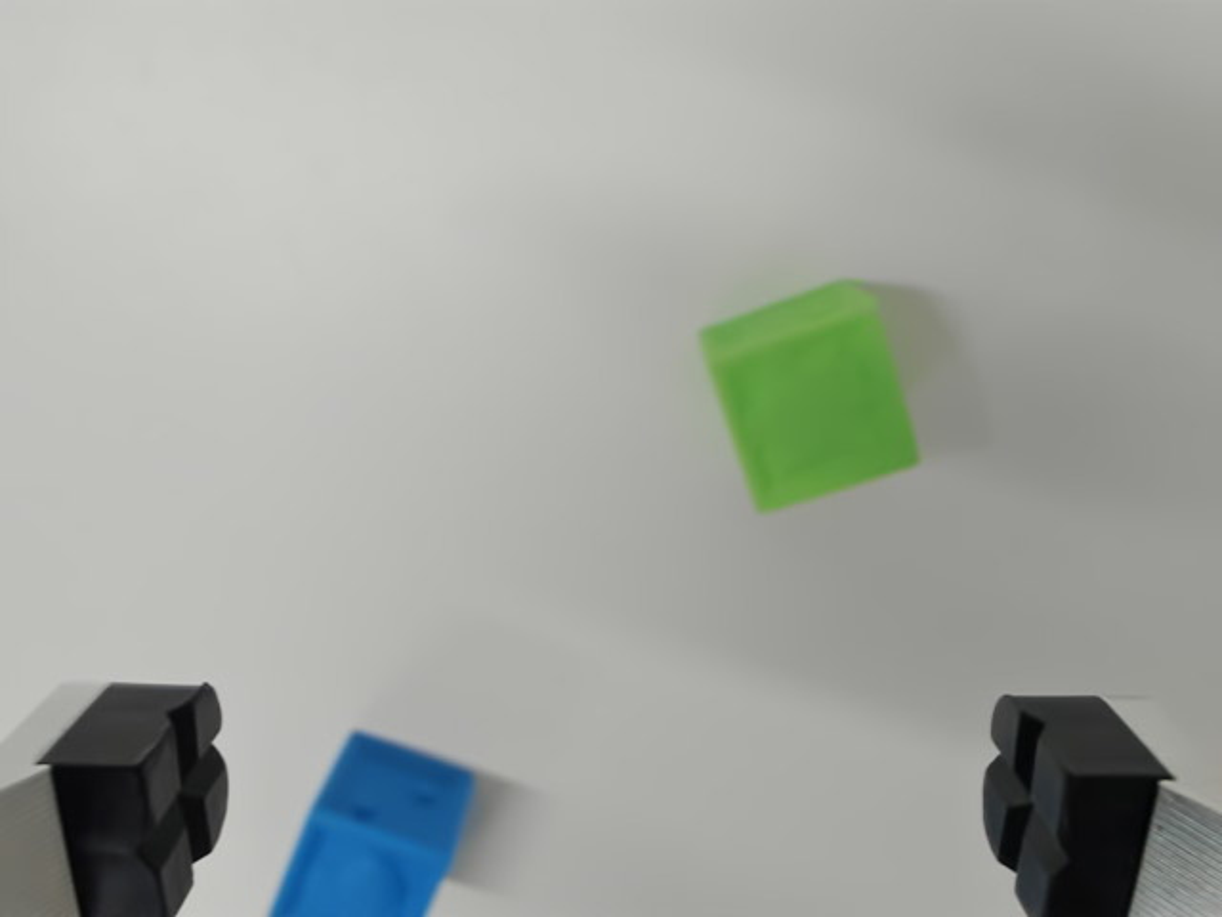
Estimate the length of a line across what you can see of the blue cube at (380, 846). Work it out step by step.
Real size ≈ 5.4 cm
Edge pixels: (308, 820), (447, 871)
Size in pixels = √((447 − 308)² + (871 − 820)²) = 148 px
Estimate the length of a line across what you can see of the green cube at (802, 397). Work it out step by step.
Real size ≈ 5.4 cm
Edge pixels: (728, 421), (893, 368)
Size in pixels = √((893 − 728)² + (421 − 368)²) = 173 px
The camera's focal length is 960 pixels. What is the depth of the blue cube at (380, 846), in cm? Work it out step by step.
Depth = focal length × real size / size in pixels = 960 × 5.4 / 148 = 35.0 cm
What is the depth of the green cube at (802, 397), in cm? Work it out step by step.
Depth = focal length × real size / size in pixels = 960 × 5.4 / 173 = 30.0 cm
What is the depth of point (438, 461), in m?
0.365
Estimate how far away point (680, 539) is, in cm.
37.3
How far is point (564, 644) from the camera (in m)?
0.385
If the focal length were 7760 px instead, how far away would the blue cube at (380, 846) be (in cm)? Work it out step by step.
Depth = focal length × real size / size in pixels = 7760 × 5.4 / 148 = 283.1 cm
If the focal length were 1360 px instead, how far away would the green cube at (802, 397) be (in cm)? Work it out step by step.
Depth = focal length × real size / size in pixels = 1360 × 5.4 / 173 = 42.5 cm
